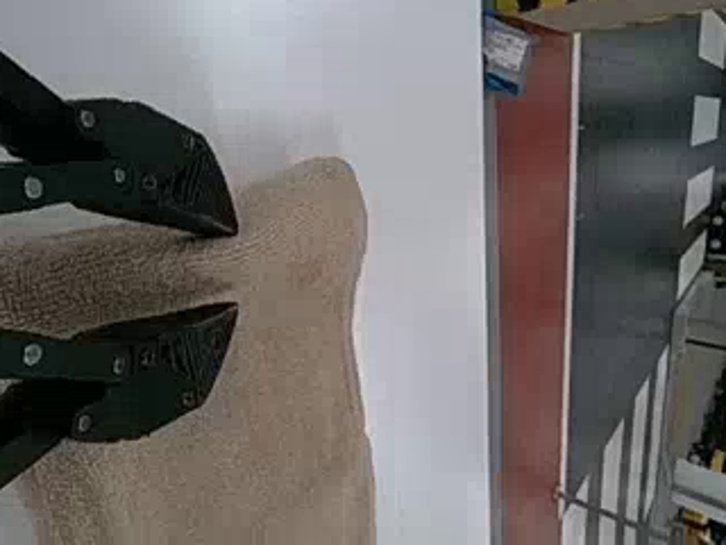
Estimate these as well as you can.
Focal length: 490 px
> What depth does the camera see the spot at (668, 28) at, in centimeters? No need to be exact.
394cm
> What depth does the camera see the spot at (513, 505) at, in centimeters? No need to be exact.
263cm
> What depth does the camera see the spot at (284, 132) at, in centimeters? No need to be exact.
28cm
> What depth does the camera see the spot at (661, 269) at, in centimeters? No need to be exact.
488cm
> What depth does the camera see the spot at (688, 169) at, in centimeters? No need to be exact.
537cm
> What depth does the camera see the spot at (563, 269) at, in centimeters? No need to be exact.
277cm
